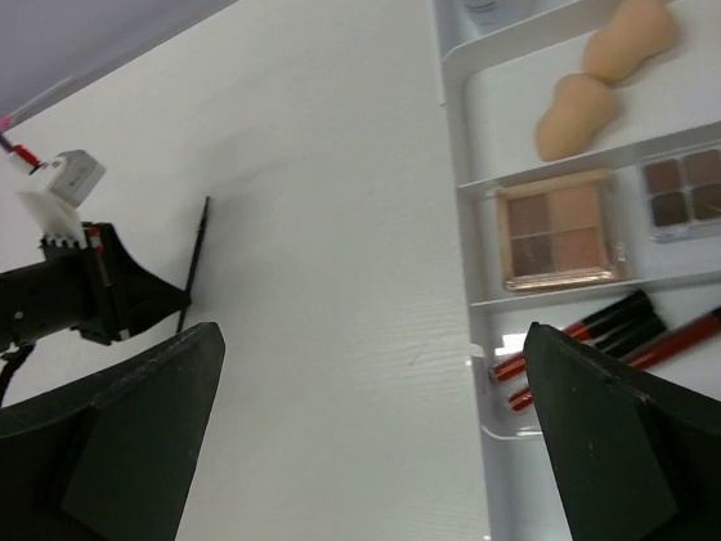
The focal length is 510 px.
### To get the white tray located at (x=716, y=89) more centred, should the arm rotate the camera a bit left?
No

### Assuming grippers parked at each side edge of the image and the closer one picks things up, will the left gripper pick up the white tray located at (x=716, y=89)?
No

